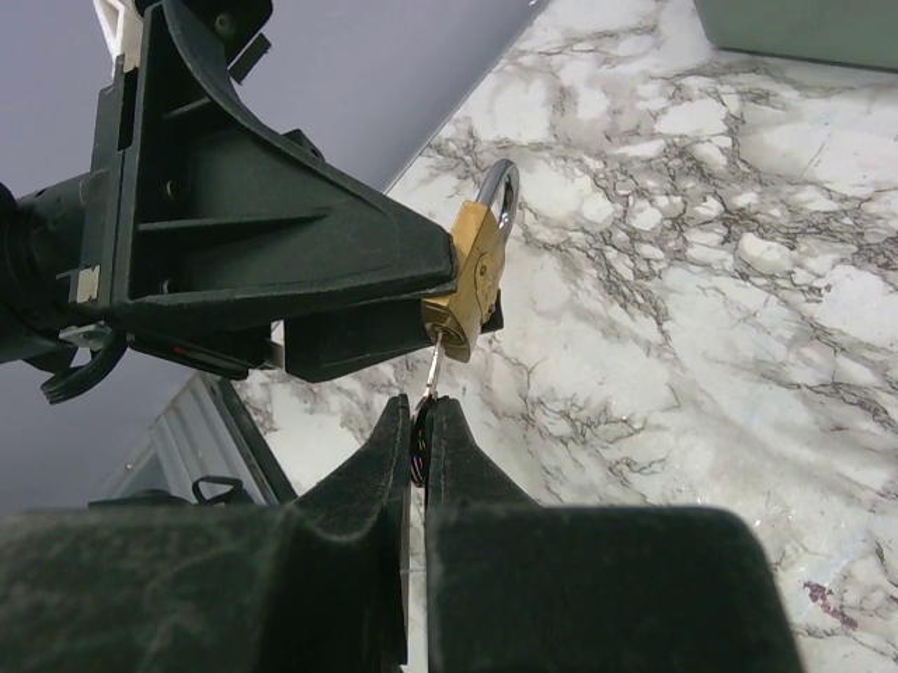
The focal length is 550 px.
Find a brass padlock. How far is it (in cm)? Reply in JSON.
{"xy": [456, 316], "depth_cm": 13.9}
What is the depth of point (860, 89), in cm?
37.6
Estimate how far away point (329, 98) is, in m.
0.586
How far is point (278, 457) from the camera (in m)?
0.519
